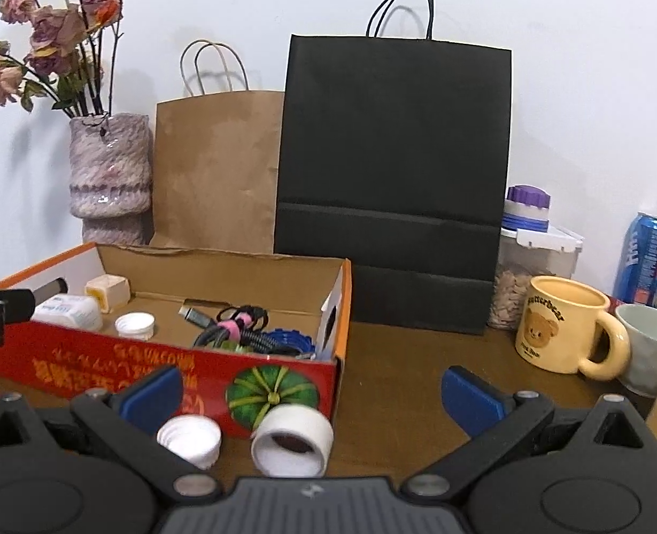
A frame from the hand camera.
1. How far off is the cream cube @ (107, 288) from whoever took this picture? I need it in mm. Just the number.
404
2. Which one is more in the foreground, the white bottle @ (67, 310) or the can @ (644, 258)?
white bottle
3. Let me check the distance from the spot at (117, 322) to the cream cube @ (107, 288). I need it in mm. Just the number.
65
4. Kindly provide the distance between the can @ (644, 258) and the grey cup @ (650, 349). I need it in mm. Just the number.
235
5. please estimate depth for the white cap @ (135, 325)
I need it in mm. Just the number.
359
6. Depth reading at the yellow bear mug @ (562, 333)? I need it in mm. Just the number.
340
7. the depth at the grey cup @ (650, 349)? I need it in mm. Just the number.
277
